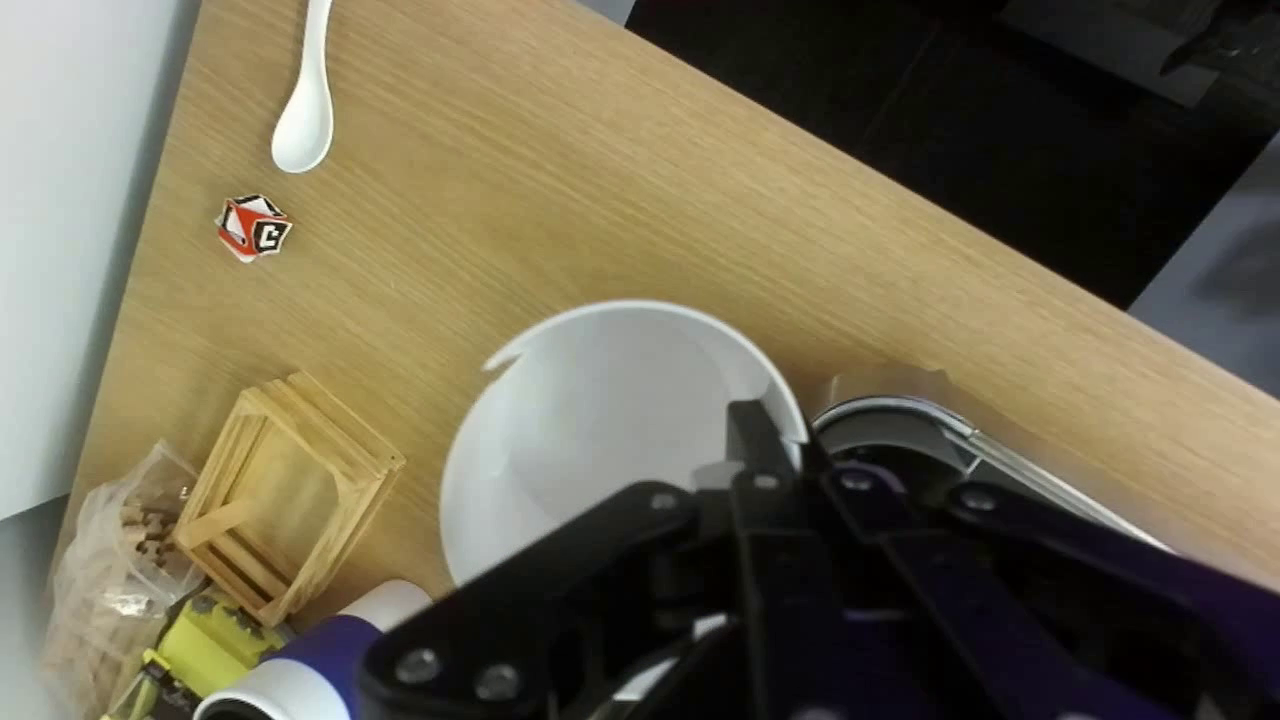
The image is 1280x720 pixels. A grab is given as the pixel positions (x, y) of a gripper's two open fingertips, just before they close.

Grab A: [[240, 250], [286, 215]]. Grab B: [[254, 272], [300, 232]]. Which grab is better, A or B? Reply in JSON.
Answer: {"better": "A", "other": "slips"}

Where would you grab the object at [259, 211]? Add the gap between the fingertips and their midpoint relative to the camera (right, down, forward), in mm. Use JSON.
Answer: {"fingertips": [[248, 181], [267, 274]], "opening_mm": 67, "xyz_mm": [-278, -99, 535]}

